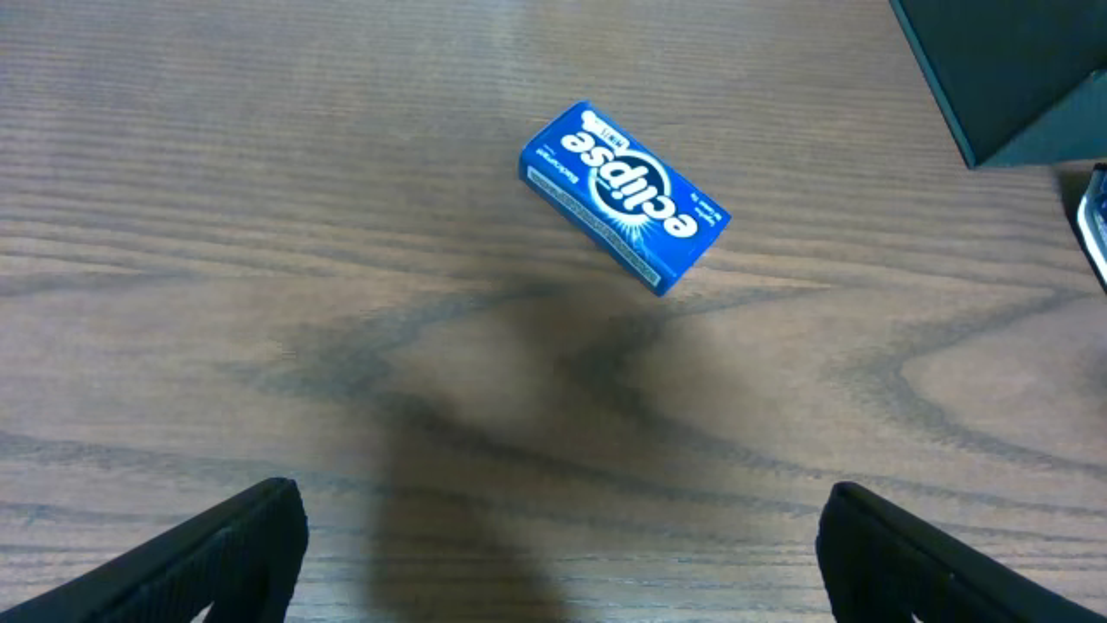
The true length of the blue Eclipse gum box, not its pixel size, is 77 mm.
The blue Eclipse gum box is roughly 39 mm across.
